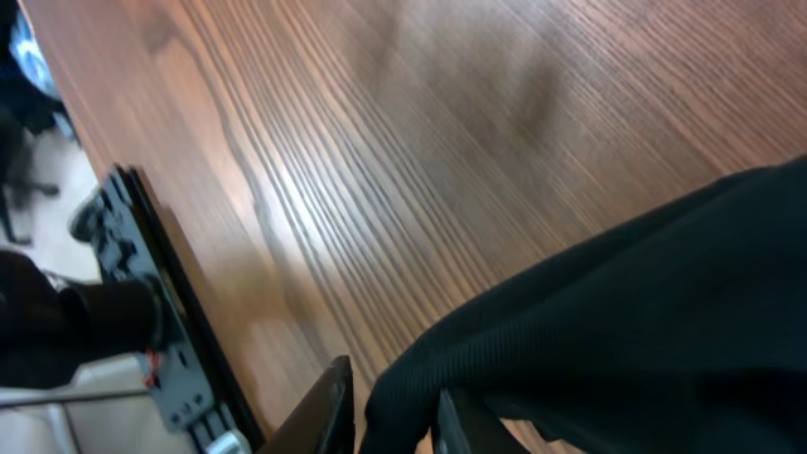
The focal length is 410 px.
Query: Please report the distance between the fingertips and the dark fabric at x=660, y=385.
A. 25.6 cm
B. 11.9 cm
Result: B.
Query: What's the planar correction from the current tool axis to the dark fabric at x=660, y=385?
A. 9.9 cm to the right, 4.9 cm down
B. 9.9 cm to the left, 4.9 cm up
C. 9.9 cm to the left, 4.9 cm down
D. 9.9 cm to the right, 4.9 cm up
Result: A.
